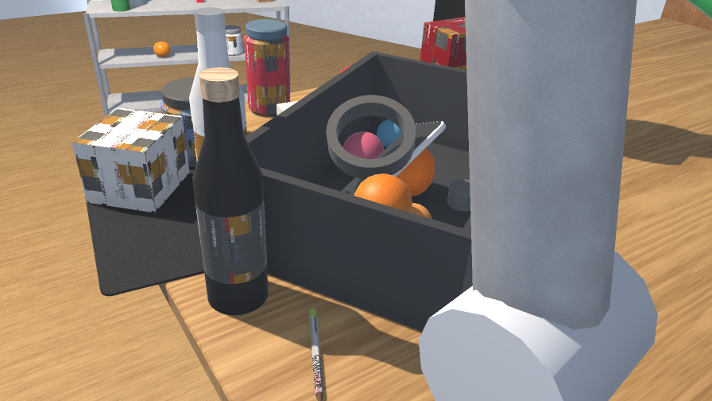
- What's the difference between how far the point at (118, 355) is and how far the jar at (267, 65) is from the camera? I need it in cm.
- 81.1 cm.
- I'm checking: the box at (132, 159) further than 50 cm from the camera?
- Yep.
- How far are the bottle at (230, 201) and the jar at (267, 65) from each other? I need it in cm.
- 44.5 cm.
